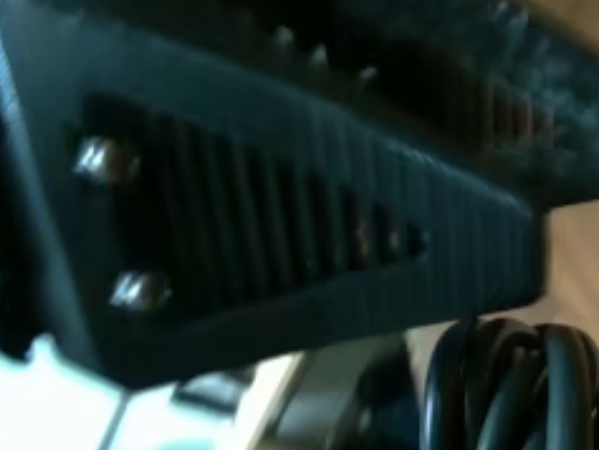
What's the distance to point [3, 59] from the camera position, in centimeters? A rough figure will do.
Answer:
12 cm
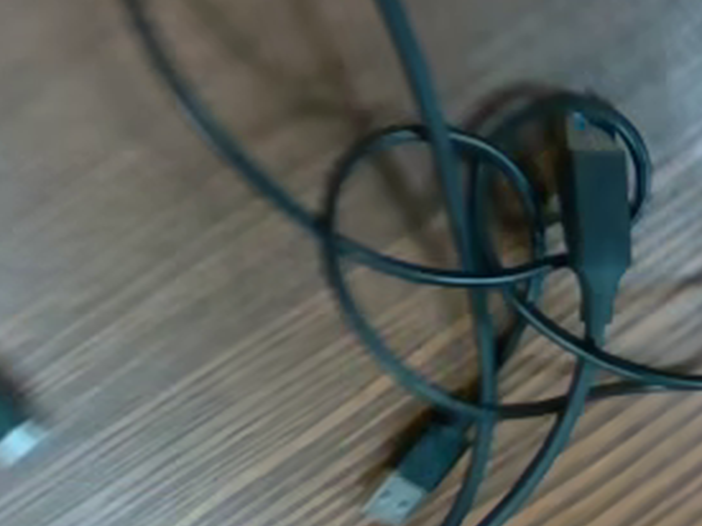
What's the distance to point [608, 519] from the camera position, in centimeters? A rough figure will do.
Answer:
23 cm
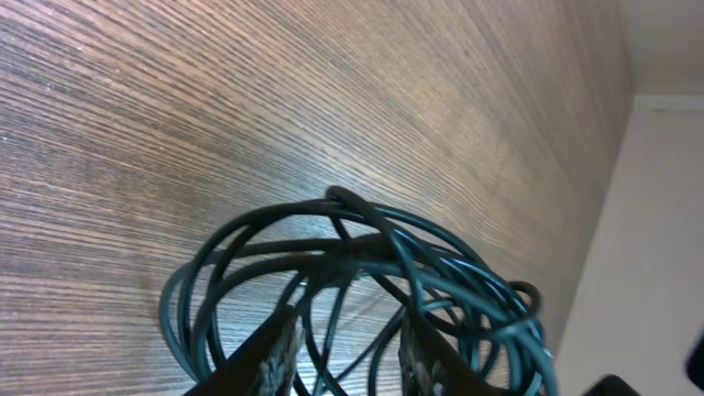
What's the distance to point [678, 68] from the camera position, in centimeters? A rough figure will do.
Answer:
59 cm
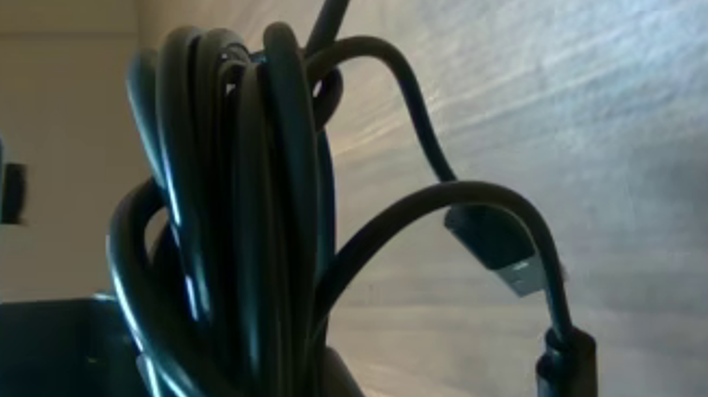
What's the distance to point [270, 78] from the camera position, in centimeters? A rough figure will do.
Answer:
9 cm
